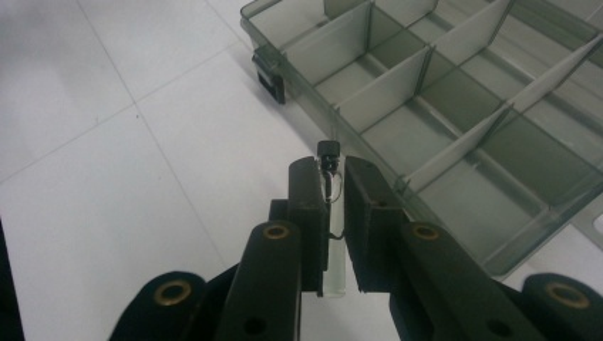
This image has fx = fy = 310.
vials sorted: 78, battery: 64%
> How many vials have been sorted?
78 vials
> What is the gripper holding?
It is holding a small, slim clear object with a black top.
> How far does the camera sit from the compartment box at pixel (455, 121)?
18.0 centimetres
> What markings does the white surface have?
It has thin grey lines that cross like tile seams.
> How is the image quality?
Dim and slightly grainy.
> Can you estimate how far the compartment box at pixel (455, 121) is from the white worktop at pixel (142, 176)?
19.5 centimetres
